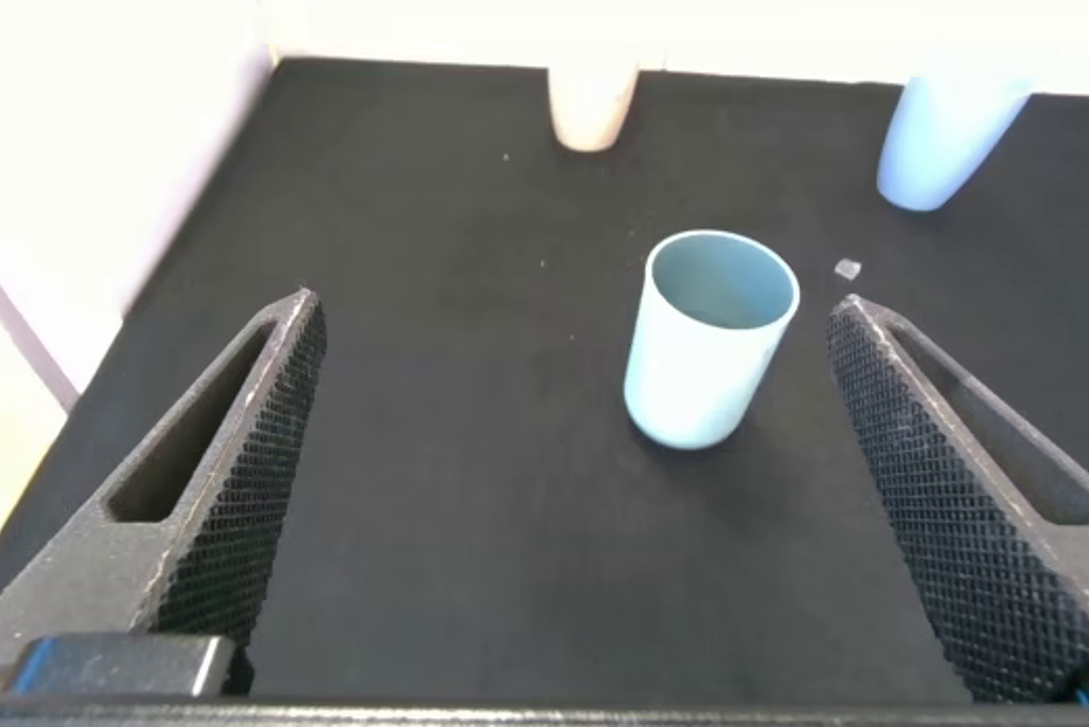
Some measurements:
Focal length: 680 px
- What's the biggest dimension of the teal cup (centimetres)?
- Roughly 11.2cm
